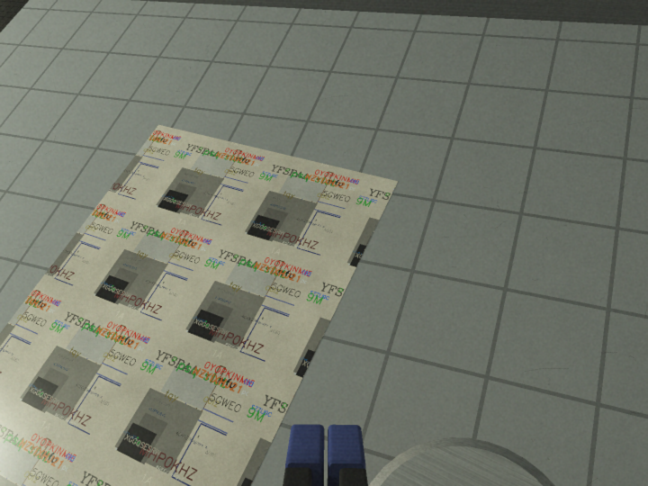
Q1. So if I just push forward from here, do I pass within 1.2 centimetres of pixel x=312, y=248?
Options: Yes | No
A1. No

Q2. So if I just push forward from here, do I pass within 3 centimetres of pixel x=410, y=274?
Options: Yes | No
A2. No

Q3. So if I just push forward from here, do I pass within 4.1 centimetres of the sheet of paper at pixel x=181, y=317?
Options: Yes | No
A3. No

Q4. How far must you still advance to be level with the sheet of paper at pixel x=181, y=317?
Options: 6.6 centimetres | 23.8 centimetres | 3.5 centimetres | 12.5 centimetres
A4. 23.8 centimetres

